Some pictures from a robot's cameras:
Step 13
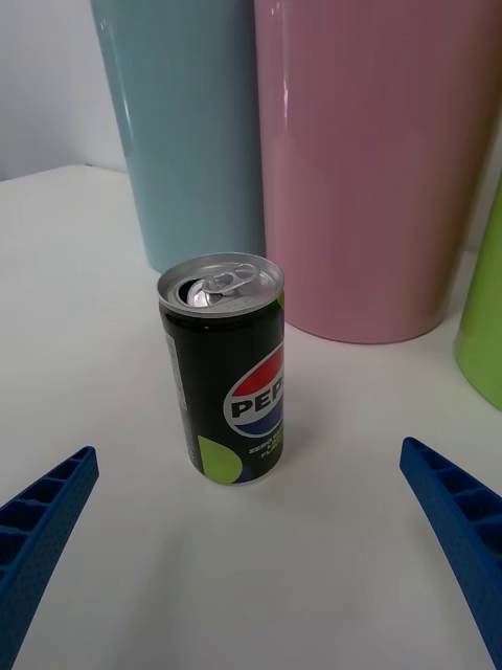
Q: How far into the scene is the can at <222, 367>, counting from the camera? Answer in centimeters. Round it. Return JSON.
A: {"value_cm": 16}
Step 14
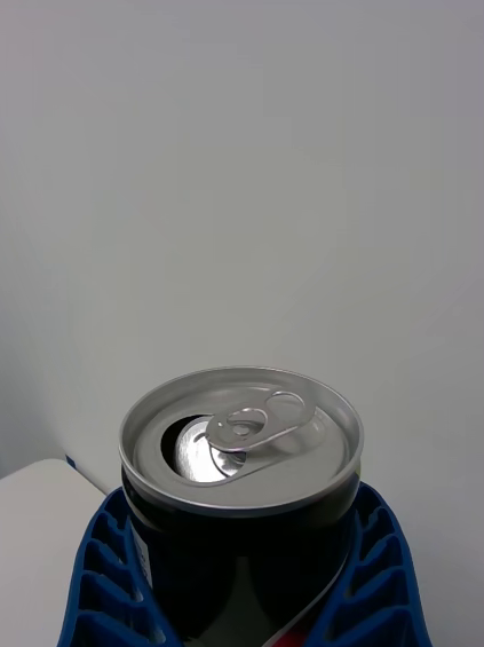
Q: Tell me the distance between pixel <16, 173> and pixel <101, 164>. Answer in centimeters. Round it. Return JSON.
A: {"value_cm": 18}
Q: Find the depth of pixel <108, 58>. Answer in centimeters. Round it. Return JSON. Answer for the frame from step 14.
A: {"value_cm": 36}
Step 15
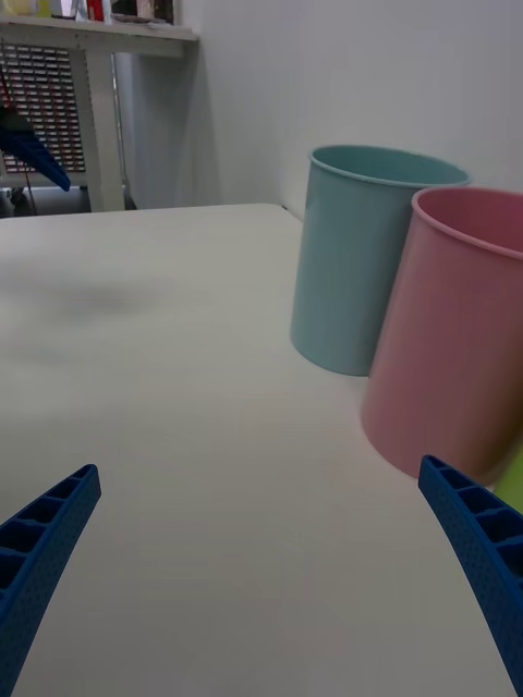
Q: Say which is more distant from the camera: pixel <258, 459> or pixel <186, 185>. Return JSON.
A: {"value": "pixel <186, 185>"}
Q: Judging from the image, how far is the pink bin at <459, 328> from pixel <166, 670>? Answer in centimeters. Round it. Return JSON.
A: {"value_cm": 29}
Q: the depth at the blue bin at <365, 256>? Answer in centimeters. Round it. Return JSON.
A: {"value_cm": 41}
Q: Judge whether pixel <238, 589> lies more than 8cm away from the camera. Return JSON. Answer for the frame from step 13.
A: {"value": true}
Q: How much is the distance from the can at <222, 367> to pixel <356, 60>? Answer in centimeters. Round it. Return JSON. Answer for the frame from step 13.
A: {"value_cm": 17}
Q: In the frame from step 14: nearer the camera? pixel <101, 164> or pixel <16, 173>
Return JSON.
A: {"value": "pixel <101, 164>"}
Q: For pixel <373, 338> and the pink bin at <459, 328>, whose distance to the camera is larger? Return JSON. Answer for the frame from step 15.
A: {"value": "pixel <373, 338>"}
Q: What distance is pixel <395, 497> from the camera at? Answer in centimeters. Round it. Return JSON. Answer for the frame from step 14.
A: {"value_cm": 29}
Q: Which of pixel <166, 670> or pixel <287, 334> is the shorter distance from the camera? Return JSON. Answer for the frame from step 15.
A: {"value": "pixel <166, 670>"}
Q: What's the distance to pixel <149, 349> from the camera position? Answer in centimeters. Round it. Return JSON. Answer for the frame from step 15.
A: {"value_cm": 51}
